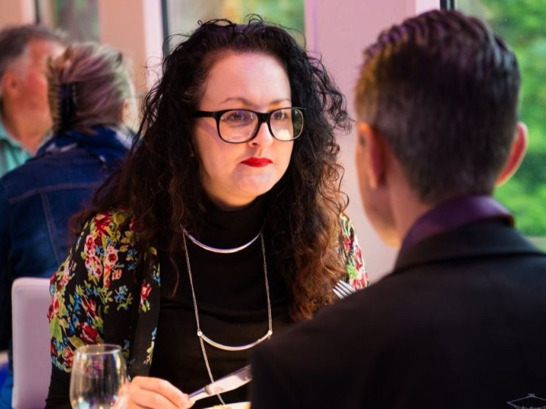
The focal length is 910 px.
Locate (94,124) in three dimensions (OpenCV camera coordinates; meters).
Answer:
(-0.55, -0.25, 2.85)

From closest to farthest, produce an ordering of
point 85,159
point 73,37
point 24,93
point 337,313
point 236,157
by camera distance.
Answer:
1. point 337,313
2. point 236,157
3. point 85,159
4. point 24,93
5. point 73,37

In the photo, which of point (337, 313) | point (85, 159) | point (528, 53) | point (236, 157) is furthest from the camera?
point (85, 159)

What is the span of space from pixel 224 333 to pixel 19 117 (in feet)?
10.1

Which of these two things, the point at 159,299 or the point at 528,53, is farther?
the point at 528,53

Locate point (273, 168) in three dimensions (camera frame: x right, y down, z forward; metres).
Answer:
(0.00, -0.07, 1.89)

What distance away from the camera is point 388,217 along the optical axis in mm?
928

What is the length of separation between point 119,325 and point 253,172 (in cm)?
42

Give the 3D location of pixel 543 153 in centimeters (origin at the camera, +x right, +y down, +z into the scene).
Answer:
(67, -13, 222)

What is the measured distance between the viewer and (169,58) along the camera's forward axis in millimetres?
2014

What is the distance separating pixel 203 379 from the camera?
192 cm

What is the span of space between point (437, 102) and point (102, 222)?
1.21 metres

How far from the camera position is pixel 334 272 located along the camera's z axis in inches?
80.8

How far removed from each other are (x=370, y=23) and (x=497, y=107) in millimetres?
1677

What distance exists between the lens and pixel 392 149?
0.90m

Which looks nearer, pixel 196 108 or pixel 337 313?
pixel 337 313

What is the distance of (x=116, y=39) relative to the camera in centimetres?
441

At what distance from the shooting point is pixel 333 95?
84.8 inches

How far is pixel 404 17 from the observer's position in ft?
7.90

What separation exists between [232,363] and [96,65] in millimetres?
1372

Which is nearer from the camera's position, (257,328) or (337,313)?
(337,313)

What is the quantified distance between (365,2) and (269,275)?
90cm

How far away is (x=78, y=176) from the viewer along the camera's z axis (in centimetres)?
277
